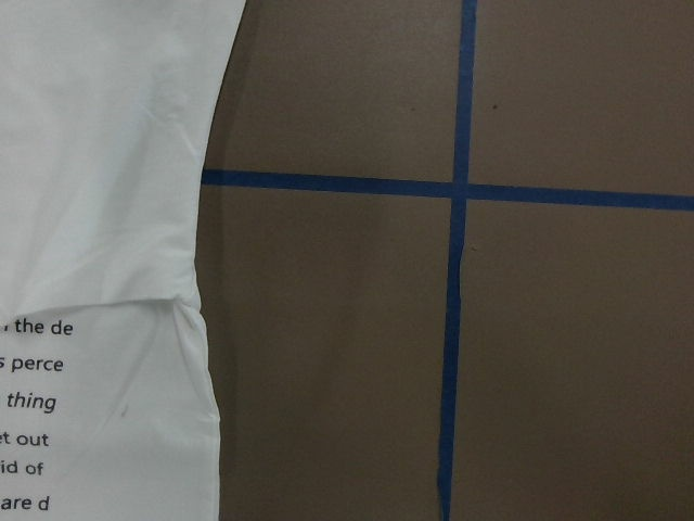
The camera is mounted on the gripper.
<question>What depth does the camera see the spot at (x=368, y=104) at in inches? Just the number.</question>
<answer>12.8</answer>
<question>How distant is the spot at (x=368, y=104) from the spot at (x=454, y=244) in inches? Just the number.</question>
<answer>4.2</answer>
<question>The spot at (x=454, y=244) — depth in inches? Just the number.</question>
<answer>12.9</answer>
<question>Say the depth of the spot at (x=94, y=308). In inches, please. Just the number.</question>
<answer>12.2</answer>
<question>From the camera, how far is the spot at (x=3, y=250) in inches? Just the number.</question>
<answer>11.9</answer>
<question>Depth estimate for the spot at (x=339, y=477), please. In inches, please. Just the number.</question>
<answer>12.7</answer>
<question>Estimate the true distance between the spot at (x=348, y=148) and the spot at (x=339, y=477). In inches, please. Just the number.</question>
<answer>8.3</answer>
